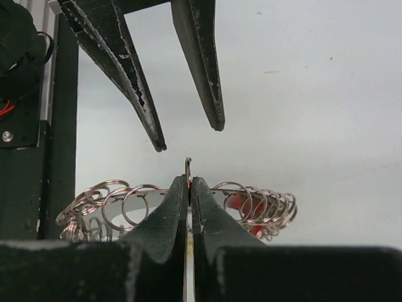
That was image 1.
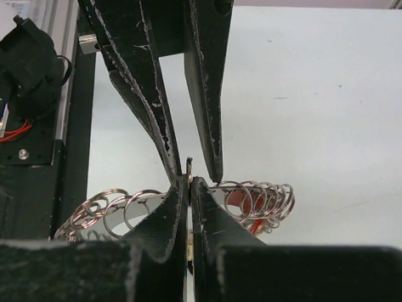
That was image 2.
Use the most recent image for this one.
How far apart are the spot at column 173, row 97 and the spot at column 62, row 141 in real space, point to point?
Looks like 18.7 centimetres.
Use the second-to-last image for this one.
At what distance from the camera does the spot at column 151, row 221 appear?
Around 9.3 centimetres.
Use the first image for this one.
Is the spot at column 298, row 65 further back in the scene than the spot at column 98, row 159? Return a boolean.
True
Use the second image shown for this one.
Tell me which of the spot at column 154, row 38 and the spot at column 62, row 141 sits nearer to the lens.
The spot at column 154, row 38.
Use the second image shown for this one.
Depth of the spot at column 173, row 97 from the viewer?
It's about 55.1 centimetres away.
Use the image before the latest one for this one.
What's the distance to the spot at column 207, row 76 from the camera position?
Roughly 14.3 centimetres.
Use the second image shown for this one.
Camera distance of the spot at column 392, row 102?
The depth is 59.8 centimetres.
